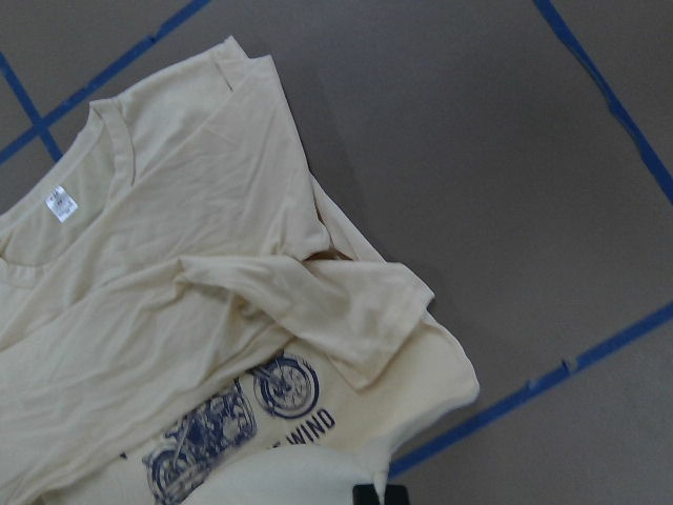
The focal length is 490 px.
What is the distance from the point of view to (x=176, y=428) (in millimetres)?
401

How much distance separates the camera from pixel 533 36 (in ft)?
1.181

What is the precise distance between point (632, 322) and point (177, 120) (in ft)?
1.263

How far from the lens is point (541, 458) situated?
35.9cm

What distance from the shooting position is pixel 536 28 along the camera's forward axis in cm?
36.0

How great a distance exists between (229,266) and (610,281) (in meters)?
0.288

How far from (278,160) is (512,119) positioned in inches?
7.18

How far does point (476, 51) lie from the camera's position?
14.45 inches

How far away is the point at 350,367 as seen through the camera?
38.0cm

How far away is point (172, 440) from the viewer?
1.316 ft

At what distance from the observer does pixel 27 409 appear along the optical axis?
424 millimetres

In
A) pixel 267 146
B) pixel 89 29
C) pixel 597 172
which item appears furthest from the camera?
pixel 89 29

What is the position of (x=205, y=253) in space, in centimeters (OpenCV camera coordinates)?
(-10.9, 0.2, 40.0)

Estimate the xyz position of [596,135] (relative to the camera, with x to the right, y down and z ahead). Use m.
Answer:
(0.188, -0.084, 0.353)

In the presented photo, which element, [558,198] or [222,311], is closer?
[558,198]

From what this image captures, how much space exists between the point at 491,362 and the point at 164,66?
1.171ft

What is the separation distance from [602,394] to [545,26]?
0.272 m

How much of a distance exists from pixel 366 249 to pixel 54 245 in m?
0.270

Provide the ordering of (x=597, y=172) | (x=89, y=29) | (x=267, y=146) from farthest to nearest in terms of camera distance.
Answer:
(x=89, y=29)
(x=267, y=146)
(x=597, y=172)

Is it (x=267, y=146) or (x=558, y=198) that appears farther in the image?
(x=267, y=146)

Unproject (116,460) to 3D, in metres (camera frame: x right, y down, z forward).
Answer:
(-0.186, 0.176, 0.408)

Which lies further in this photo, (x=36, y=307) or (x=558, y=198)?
(x=36, y=307)

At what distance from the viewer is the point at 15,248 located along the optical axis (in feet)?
1.396
